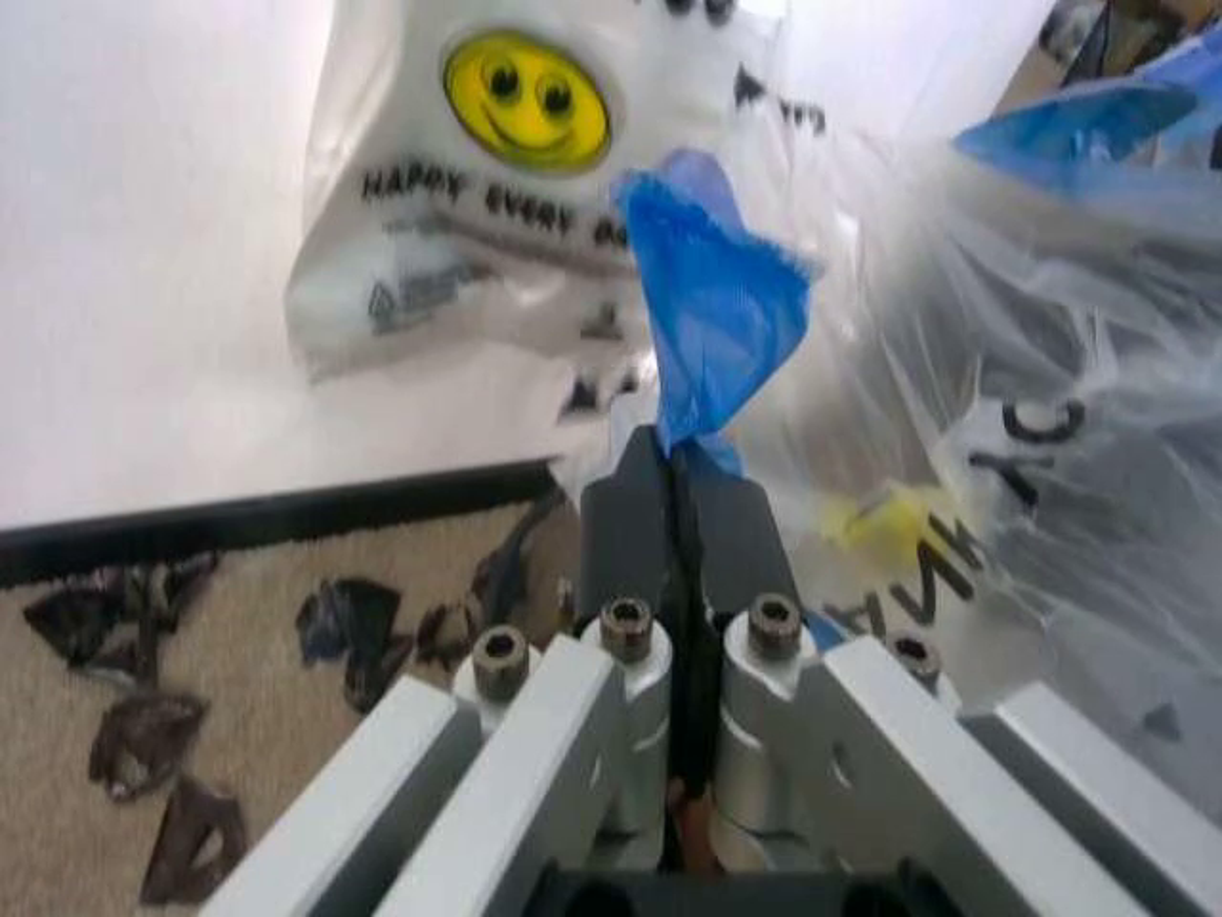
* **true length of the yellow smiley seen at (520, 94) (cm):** 11.0
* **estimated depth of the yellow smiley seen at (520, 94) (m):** 0.402
